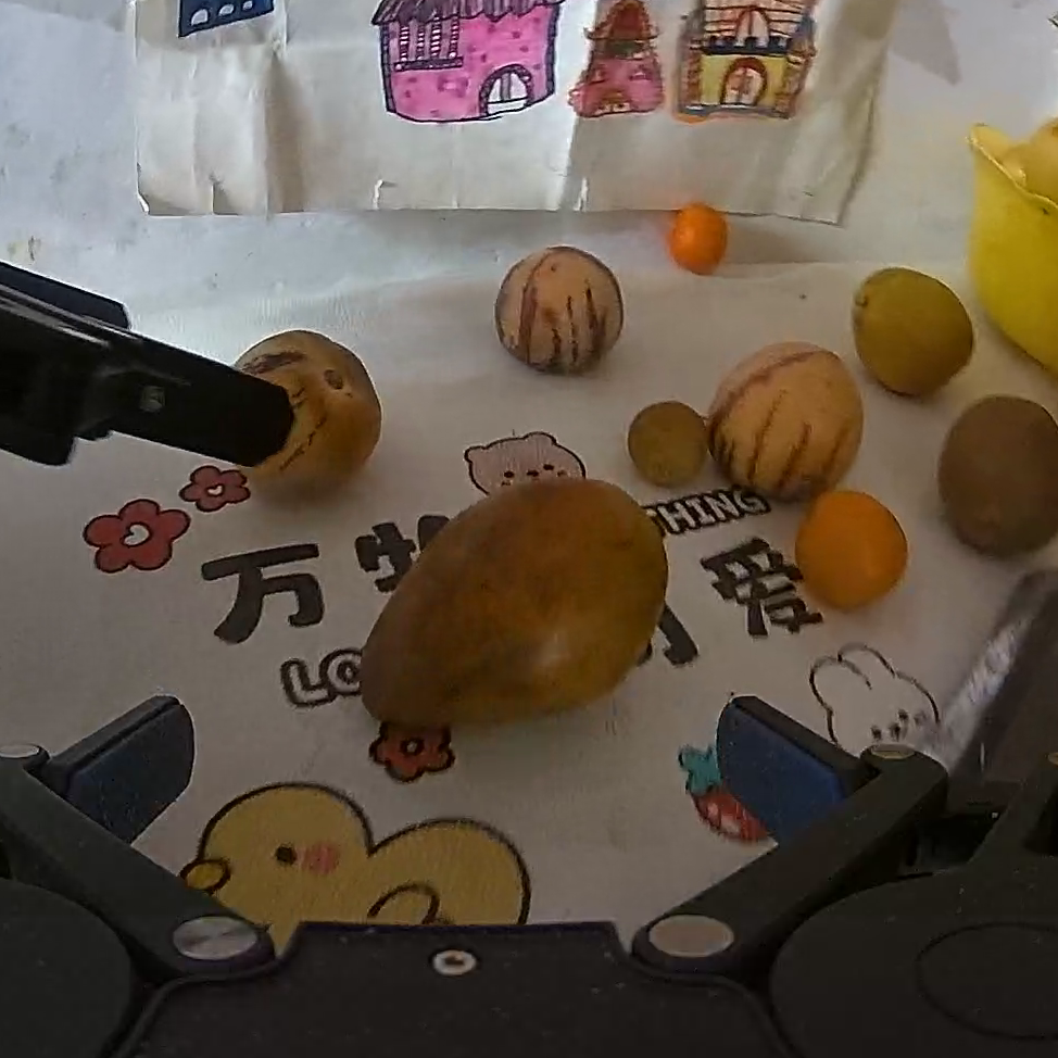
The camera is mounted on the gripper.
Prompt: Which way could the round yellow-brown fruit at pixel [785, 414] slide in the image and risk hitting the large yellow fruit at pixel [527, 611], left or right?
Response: Left.

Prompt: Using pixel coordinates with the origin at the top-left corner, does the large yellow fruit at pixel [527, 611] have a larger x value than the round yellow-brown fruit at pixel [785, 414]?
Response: No.

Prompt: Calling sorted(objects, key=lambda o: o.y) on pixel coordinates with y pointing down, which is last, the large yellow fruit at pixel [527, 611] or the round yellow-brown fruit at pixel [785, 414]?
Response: The large yellow fruit.

